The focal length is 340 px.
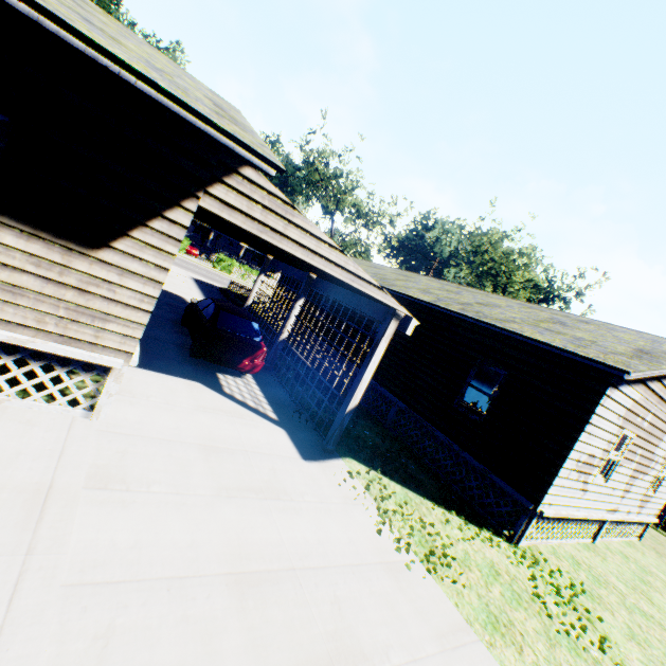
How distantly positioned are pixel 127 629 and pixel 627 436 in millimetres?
11640

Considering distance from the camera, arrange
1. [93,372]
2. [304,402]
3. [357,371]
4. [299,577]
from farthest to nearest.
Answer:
[357,371], [304,402], [93,372], [299,577]

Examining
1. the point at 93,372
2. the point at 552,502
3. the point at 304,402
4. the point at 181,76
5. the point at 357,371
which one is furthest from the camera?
the point at 357,371

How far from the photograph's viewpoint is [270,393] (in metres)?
9.93

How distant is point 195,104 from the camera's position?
3857 millimetres

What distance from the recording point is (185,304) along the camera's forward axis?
51.5 ft

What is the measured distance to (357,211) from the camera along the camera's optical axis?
154 ft

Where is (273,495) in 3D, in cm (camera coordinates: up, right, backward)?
(-266, -98, -560)

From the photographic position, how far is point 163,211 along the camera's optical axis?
15.7 ft

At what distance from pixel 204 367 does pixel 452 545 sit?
7264 mm

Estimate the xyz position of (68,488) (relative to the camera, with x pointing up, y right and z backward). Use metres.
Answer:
(-1.82, -3.10, -3.96)

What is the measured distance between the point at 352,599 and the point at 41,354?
536cm

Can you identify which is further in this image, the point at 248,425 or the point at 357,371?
the point at 357,371

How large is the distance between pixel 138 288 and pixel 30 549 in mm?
3220

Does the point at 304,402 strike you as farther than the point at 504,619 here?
Yes

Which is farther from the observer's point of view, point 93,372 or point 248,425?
point 248,425

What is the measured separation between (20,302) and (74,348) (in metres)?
0.85

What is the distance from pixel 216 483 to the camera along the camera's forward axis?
522cm

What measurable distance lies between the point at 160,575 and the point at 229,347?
245 inches

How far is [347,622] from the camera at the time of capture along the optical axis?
403 centimetres

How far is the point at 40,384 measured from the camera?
5.49 m

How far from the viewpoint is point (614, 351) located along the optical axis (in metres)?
7.72

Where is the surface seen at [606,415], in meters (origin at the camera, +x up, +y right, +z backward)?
(-1.90, 6.29, -7.86)
